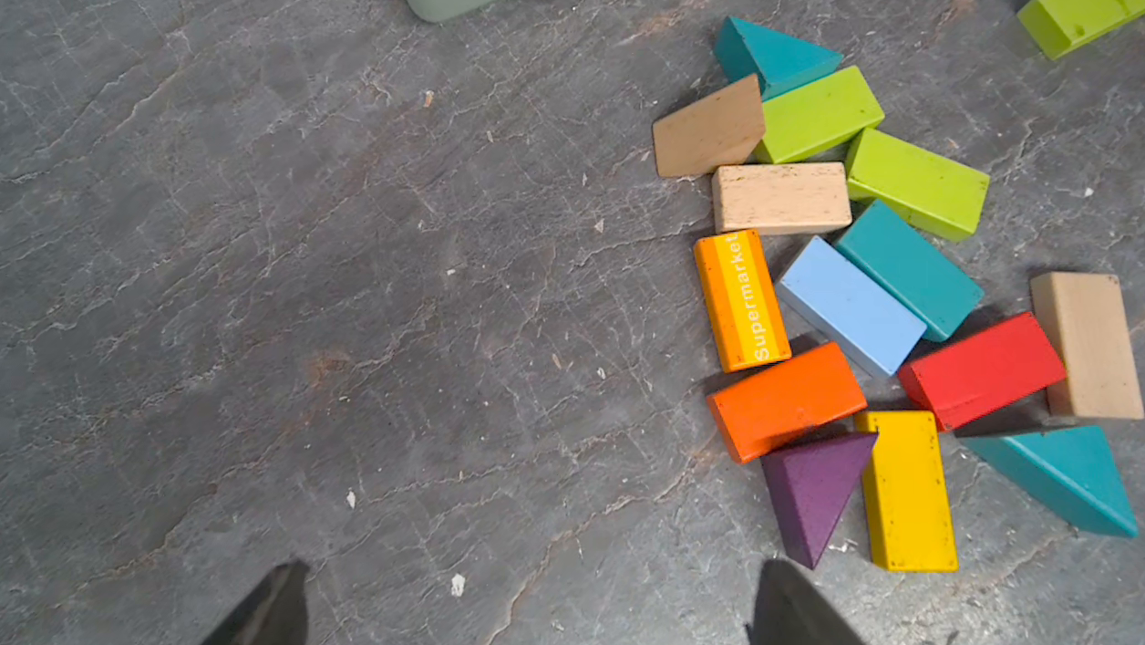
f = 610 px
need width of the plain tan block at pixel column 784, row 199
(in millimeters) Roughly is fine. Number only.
31

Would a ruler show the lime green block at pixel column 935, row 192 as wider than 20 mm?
Yes.

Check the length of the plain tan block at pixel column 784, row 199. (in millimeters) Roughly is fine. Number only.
63

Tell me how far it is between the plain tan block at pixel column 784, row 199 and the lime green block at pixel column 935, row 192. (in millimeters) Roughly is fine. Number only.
70

